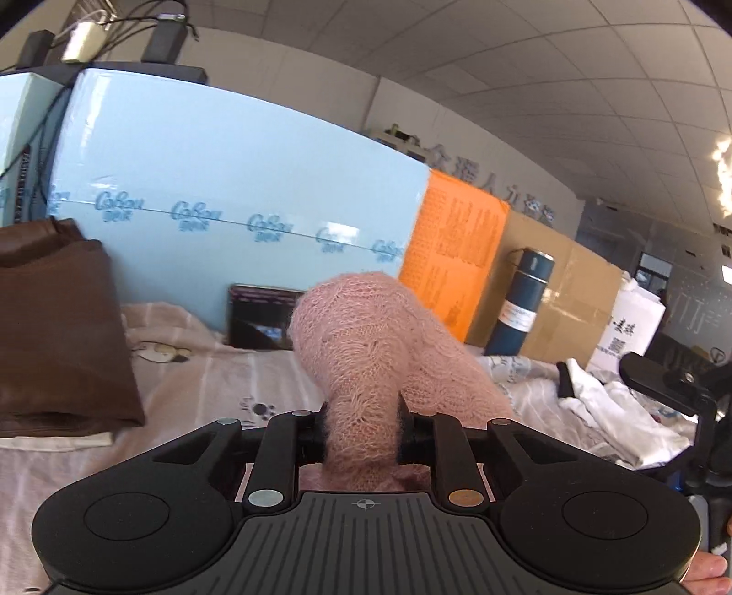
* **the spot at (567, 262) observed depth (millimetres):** 621
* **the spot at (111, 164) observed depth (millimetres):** 235
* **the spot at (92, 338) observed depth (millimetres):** 171
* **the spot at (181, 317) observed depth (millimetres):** 318
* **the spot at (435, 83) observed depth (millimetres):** 3223
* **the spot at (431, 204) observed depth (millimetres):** 521
